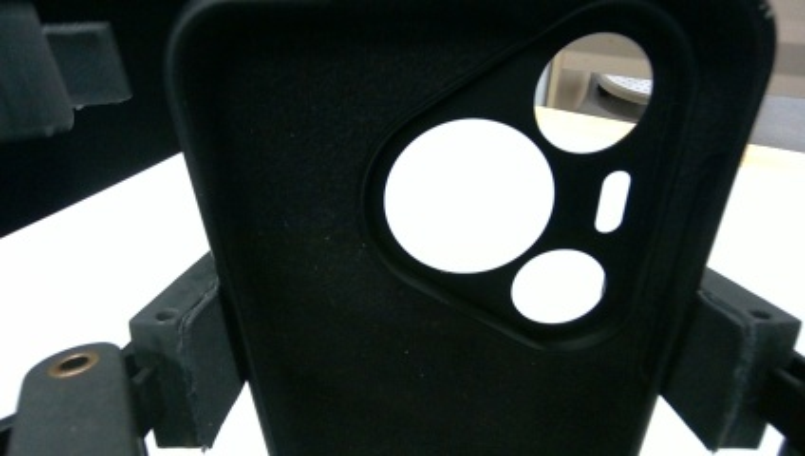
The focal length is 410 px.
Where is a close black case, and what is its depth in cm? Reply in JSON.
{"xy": [403, 365], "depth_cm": 7.8}
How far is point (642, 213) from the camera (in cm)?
6.7
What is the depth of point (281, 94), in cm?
6.0
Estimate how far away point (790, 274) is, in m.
0.252
